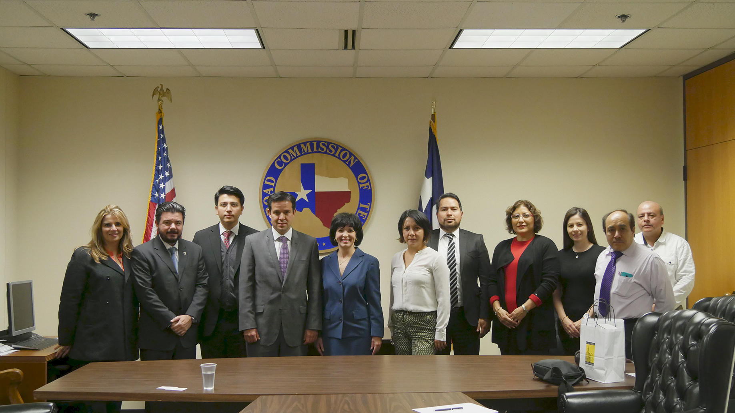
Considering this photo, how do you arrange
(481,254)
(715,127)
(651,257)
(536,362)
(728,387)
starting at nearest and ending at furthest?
(728,387) < (536,362) < (651,257) < (481,254) < (715,127)

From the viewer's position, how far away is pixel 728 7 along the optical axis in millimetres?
3652

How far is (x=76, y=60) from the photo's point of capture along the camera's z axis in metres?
4.64

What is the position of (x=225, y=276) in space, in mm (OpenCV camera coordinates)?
(-1021, 505, 3648)

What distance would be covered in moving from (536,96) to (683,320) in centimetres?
350

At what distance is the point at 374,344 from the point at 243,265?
41.1 inches

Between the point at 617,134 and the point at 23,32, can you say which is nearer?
the point at 23,32

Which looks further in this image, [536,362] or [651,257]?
[651,257]

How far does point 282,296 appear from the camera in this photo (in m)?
3.38

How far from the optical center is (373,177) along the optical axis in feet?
17.0

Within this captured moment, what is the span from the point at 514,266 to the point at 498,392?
1591 mm

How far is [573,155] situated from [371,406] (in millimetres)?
4118

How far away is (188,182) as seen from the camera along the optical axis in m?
5.13

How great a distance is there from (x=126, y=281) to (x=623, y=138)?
15.9 feet

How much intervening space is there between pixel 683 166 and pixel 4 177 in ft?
22.2

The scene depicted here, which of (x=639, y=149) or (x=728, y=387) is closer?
(x=728, y=387)

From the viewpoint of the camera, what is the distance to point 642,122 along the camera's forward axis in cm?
533

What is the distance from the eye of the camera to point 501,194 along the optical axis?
5266 millimetres

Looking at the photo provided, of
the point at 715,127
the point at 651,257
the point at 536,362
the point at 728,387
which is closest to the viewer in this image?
the point at 728,387

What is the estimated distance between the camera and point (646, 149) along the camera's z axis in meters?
5.32

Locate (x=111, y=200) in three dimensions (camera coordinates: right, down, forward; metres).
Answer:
(-2.58, -0.06, 5.10)

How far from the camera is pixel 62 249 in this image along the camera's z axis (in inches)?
199

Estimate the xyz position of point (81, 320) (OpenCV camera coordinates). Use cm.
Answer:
(-184, 74, 326)
